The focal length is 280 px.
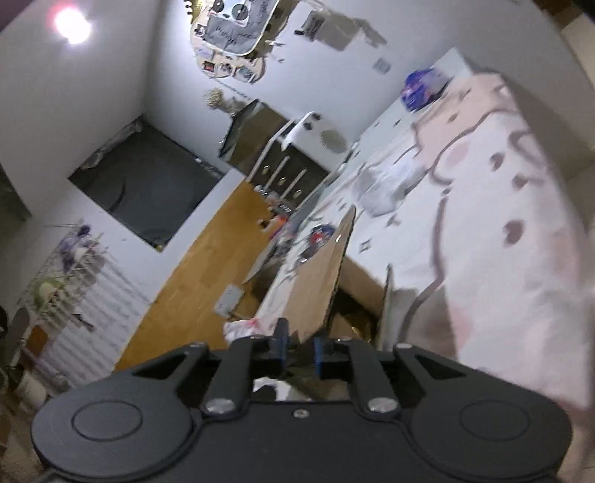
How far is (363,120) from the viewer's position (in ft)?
3.501

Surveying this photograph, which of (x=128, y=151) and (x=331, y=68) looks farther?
(x=128, y=151)

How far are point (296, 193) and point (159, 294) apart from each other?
80.8 cm

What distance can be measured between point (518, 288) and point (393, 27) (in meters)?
1.014

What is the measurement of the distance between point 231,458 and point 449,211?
28.6 centimetres

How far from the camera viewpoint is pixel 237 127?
3.627 feet

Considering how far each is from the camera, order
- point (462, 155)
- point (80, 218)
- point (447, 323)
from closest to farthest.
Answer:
point (447, 323) → point (462, 155) → point (80, 218)

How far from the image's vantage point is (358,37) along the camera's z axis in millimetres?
768

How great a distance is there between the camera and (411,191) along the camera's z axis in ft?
1.201

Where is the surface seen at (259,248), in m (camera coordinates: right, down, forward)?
(-0.248, -0.052, 1.499)

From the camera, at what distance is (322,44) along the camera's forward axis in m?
0.839

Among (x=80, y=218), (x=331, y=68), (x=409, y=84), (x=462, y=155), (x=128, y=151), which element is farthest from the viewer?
(x=128, y=151)

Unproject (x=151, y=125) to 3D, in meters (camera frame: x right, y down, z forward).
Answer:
(-1.049, -0.908, 1.533)

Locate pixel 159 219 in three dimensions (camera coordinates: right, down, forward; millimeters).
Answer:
(-787, -208, 1352)

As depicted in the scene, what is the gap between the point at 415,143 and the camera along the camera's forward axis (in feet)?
1.482

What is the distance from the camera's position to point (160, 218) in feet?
4.451

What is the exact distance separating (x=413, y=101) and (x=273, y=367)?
0.677 metres

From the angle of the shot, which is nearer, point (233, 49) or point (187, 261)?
point (233, 49)

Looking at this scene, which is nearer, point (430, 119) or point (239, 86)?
point (430, 119)

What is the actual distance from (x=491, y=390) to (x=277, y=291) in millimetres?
655

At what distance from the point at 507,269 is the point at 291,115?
4.086ft

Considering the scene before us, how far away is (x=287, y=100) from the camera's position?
44.20 inches

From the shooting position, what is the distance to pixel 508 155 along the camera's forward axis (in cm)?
20.3
